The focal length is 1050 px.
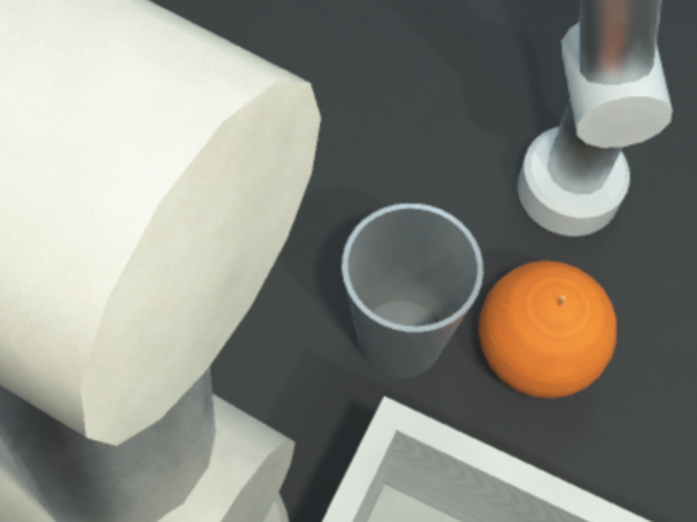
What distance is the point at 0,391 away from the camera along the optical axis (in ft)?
0.946

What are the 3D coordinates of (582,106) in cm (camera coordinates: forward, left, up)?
(58.7, -13.3, 8.8)

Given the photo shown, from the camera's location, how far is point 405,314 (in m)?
0.684

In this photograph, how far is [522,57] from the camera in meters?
0.779

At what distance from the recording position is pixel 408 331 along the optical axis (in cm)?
56.5

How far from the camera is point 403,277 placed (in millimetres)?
662

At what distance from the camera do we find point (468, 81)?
0.768 meters

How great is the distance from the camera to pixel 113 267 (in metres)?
0.199

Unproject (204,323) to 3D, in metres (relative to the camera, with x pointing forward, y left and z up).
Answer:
(0.259, 0.035, -0.015)

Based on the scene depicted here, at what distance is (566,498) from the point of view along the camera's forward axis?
20.41 inches

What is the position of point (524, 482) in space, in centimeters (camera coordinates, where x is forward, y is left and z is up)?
(52.2, -8.7, -11.0)

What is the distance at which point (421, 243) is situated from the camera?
62.6 centimetres
